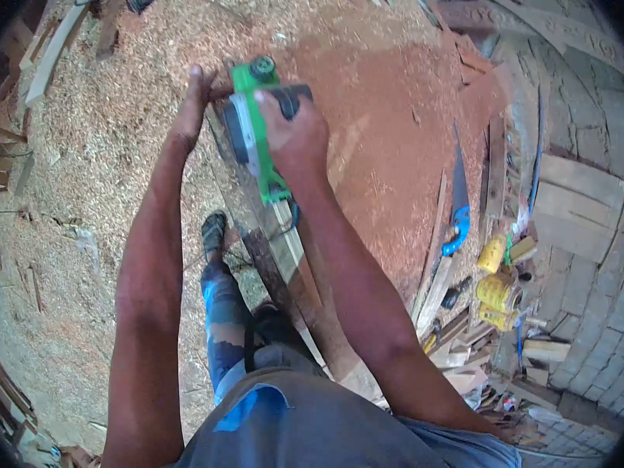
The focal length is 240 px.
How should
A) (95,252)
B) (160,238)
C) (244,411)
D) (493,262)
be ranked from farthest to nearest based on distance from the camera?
(95,252)
(493,262)
(160,238)
(244,411)

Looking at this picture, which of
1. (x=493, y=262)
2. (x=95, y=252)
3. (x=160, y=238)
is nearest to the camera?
(x=160, y=238)

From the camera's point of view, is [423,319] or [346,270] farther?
[423,319]

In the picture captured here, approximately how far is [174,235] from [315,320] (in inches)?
16.40

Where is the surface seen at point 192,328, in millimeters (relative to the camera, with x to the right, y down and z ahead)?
(-664, 520, 1132)

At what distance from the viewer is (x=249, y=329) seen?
23.12 inches

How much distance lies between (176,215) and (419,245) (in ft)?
2.08

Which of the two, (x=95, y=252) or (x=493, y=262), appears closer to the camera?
(x=493, y=262)

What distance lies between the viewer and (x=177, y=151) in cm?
29.0

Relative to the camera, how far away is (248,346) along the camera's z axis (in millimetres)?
540

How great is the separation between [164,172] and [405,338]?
39.1 cm

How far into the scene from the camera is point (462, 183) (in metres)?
0.62

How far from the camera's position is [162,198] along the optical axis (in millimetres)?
267

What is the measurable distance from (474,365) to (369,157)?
1.51 m

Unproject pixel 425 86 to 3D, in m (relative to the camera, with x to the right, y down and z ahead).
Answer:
(0.304, -0.397, 0.501)

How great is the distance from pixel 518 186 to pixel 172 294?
1.11m

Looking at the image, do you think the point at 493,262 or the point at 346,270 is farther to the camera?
the point at 493,262

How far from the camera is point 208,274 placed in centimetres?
81.3

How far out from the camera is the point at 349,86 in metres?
0.46

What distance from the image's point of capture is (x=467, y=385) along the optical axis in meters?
1.19

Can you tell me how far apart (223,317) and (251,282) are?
2.083 feet

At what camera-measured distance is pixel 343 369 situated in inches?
25.56

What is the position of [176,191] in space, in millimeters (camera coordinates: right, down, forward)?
(-194, -62, 301)
